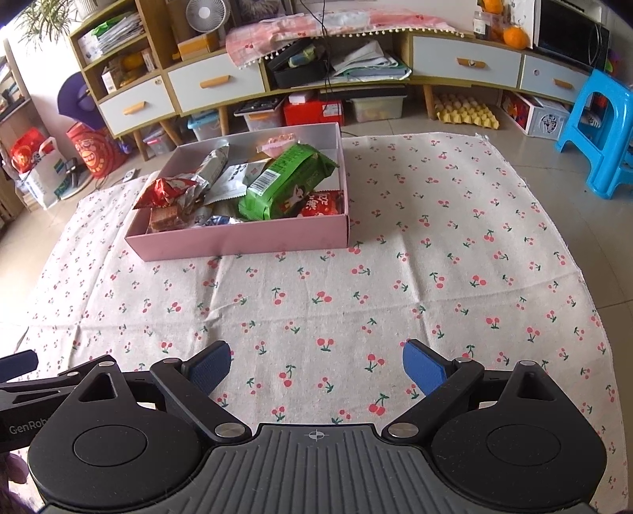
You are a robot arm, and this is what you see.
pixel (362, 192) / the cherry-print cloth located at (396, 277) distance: 12.7 cm
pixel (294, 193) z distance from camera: 29.1 cm
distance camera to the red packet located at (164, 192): 27.0 cm
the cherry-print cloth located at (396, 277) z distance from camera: 26.7 cm
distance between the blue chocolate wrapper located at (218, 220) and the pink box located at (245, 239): 3.5 cm
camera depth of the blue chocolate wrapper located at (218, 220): 28.3 cm
